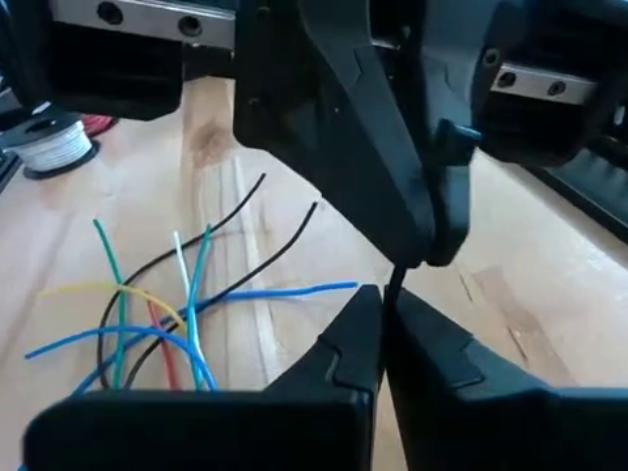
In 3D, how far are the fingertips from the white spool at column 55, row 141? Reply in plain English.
36.8 centimeters away.

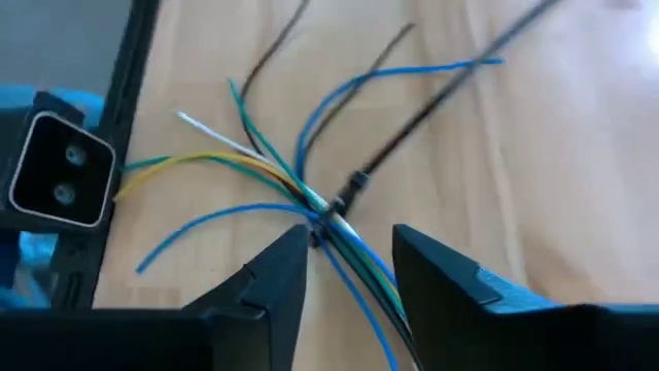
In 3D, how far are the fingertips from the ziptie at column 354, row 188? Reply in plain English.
5.8 centimeters away.

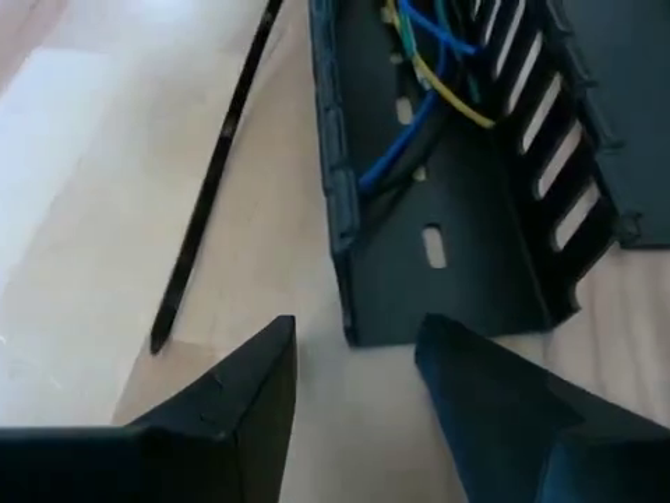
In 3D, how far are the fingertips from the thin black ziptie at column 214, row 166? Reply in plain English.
6.8 centimeters away.

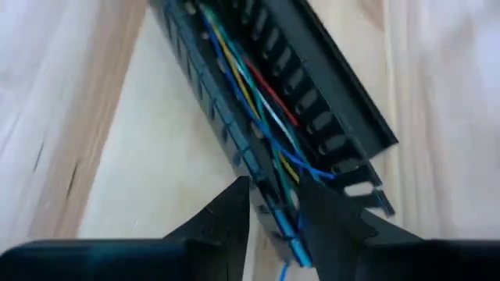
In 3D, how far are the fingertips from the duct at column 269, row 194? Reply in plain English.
2.5 centimeters away.

